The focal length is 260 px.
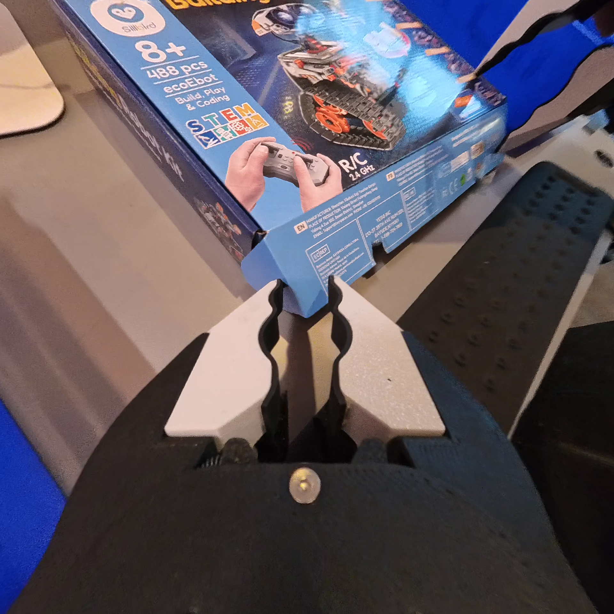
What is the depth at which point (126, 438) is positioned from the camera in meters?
0.061

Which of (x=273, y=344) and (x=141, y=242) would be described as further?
(x=141, y=242)

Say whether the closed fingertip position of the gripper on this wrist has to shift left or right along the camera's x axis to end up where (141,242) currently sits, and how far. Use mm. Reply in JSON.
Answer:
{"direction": "left", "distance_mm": 119}

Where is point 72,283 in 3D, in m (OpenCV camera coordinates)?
(-0.150, -0.015, 0.165)

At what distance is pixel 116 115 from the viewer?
217 mm

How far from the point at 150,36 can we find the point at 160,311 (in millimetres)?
180

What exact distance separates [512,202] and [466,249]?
97 millimetres

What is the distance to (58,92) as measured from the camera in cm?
20.8

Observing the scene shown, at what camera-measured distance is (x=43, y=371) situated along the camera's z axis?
14.5cm

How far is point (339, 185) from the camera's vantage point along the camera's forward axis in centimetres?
16.5

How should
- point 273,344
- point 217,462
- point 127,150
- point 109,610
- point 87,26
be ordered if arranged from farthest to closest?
point 127,150, point 87,26, point 273,344, point 217,462, point 109,610

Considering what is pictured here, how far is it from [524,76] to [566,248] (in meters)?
0.215

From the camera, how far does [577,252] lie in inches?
9.90

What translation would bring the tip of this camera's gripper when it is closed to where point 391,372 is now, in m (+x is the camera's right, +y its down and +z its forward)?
(0.025, 0.035, -0.074)

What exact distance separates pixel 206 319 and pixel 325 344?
85 mm

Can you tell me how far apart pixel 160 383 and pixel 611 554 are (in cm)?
25.2

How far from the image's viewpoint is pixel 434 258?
0.797 ft

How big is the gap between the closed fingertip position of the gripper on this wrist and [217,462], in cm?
10.6

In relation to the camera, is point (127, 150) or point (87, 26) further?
point (127, 150)

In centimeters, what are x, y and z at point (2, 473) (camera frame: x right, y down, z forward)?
(-12.4, 6.8, 10.5)

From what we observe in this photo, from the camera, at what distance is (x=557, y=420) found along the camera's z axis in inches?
7.16

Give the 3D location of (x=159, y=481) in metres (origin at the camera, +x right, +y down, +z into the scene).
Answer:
(-0.031, 0.036, 0.053)

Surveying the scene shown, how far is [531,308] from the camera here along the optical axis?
0.214 metres

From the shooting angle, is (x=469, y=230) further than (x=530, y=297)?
Yes

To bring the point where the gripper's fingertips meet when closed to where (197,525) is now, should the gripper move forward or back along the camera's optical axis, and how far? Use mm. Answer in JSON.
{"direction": "back", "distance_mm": 108}

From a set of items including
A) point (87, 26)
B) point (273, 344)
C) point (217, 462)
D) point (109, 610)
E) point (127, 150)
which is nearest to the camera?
point (109, 610)

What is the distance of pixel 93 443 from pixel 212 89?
22.3 cm
